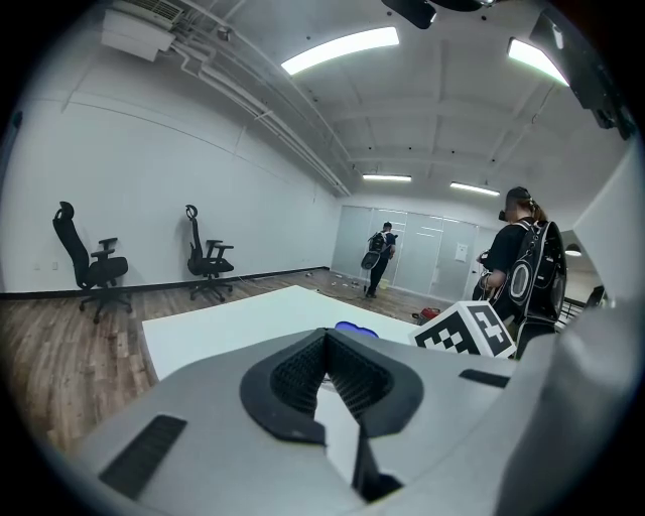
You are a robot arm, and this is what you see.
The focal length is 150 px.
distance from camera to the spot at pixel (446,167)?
2.97 metres.

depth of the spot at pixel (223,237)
2.10 metres.

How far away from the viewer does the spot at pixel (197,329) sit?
0.26 metres.

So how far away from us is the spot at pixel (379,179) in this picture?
4.36 metres.

